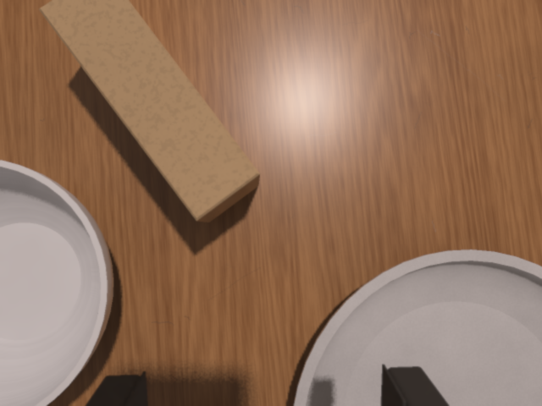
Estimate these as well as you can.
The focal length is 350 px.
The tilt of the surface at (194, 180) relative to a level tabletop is 0 deg.
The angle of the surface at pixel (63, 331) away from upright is 57 deg.
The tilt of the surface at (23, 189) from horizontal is 48 deg.
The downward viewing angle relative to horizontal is 85 deg.
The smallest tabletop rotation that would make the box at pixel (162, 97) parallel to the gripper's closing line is 54 deg.
